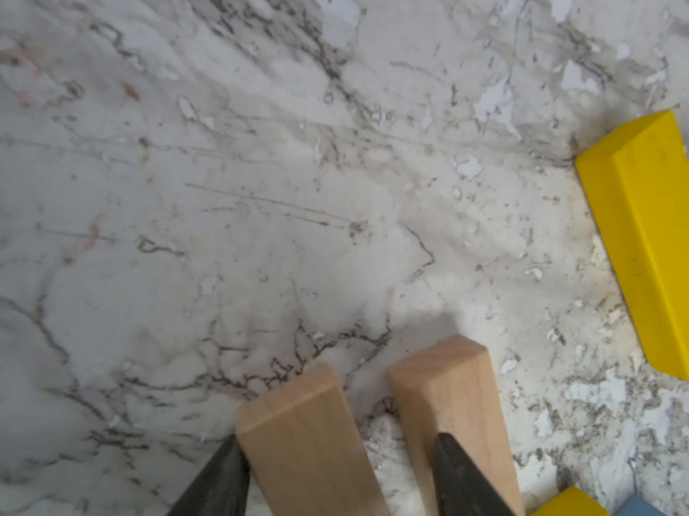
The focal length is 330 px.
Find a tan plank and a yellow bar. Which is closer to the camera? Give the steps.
Tan plank: pixel (298, 433), depth ≈ 8.3 cm
Yellow bar: pixel (636, 177), depth ≈ 10.9 cm
Compare the depths: 8.3 < 10.9
Closer: tan plank
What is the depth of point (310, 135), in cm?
9.5
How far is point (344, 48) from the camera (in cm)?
9.5
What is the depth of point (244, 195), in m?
0.091
